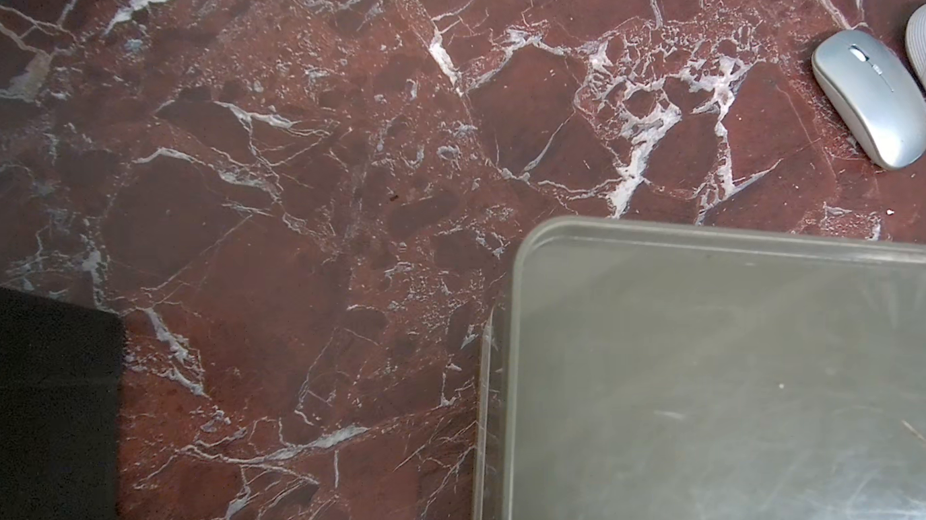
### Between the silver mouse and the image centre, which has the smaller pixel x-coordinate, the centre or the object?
The centre

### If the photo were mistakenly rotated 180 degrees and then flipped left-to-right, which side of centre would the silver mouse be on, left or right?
Right

